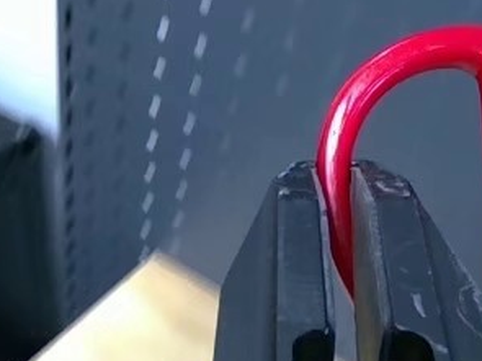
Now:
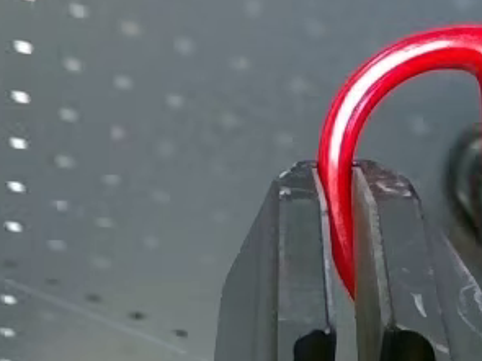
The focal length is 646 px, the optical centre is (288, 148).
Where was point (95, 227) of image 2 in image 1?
[275, 43]
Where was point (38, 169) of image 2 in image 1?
out of view
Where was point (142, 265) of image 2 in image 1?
[320, 84]
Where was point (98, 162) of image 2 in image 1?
out of view
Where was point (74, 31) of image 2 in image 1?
out of view
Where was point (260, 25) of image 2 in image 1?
out of view
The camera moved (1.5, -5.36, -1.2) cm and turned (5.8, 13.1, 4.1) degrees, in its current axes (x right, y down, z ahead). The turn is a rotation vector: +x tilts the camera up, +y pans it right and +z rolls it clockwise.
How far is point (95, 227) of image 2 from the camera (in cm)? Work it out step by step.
In image 1: (275, 43)
Lens distortion: small
Corrected for the turn = (275, 43) rotated by (-5.8, -13.1, -4.1) degrees = (120, 114)
Parallax in y = 114 - 227 = -113 px
Pixels from centre = 114 - 148 = -34 px
Depth = (focal length * move down - pixels from centre * move ahead) / parallax = (646 * (-5.36) - (-34) * (-1.2)) / (-113) = (-3462.56 - 40.8) / (-113) = -3503.36 / (-113) = 31.0 cm
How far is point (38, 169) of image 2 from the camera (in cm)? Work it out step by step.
In image 1: out of view, so can't triangulate
Depth by eye ≈ 30.3 cm
